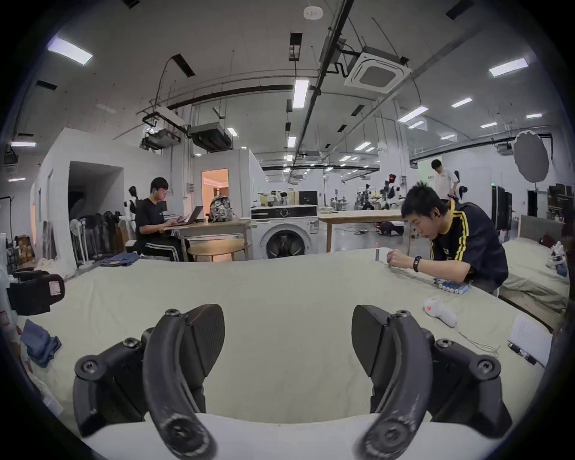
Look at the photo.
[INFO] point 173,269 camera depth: 0.81 m.
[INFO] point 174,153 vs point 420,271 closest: Point 420,271.
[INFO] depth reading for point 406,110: 5.07 m.
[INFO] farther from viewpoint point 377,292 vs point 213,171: Point 213,171.
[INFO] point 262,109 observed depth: 6.25 m.
